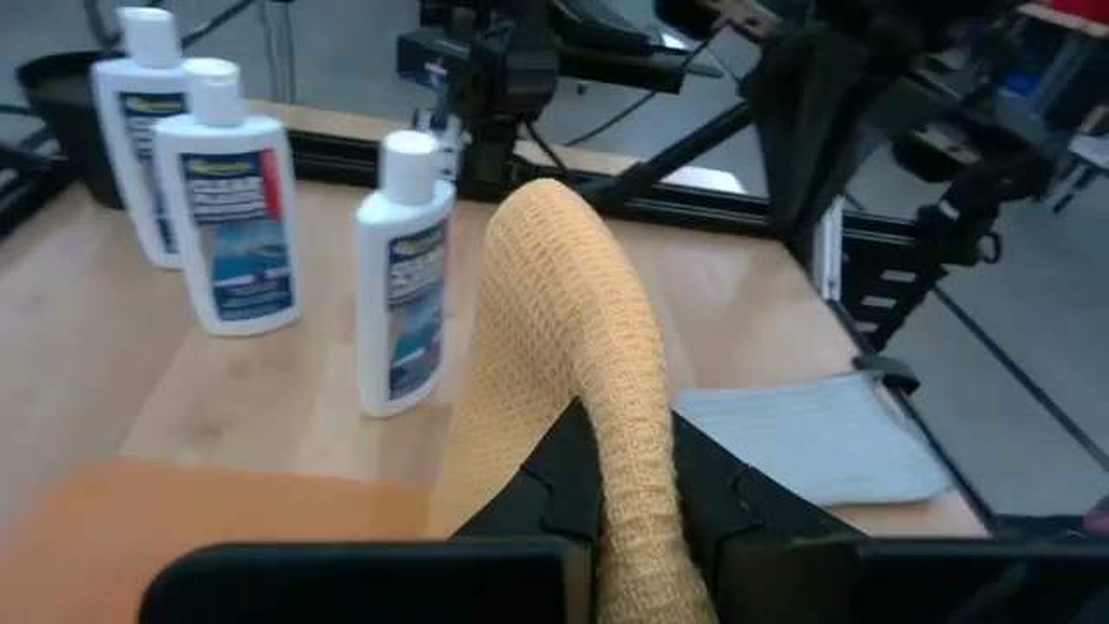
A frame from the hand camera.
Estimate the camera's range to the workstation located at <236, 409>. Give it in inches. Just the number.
13.7
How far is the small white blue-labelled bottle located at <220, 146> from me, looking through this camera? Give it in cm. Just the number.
31.0
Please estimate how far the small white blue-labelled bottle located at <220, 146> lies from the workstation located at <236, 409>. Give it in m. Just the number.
0.158
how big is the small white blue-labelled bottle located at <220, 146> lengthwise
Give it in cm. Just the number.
17.7
